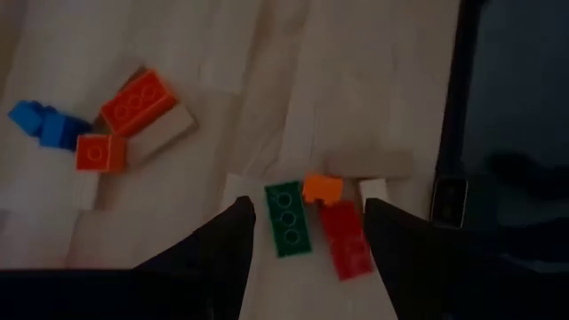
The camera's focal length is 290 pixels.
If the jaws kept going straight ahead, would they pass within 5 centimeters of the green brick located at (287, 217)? no
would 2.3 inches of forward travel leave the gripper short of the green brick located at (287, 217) yes
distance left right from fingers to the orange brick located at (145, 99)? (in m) left: 0.14 meters
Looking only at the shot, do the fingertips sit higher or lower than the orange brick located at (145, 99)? lower
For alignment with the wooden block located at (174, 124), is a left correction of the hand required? yes
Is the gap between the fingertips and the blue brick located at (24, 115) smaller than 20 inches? yes
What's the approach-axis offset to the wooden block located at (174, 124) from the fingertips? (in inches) approximately 7 inches
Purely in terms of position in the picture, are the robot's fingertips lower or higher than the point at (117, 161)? lower
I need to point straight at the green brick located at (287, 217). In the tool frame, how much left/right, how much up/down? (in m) left: 0.01 meters, then down: 0.08 meters
